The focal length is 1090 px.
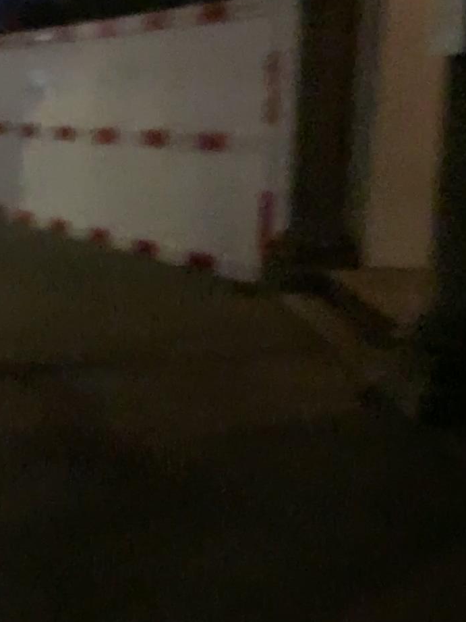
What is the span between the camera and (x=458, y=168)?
469 centimetres

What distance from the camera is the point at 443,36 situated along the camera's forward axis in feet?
15.2

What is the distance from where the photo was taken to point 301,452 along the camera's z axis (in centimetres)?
435

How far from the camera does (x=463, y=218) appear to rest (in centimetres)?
472

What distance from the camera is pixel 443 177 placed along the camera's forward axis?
4723 mm

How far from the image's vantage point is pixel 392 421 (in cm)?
473

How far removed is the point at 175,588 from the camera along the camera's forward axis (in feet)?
10.2

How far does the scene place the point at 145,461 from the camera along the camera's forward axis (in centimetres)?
417

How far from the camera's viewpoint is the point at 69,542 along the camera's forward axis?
11.1ft
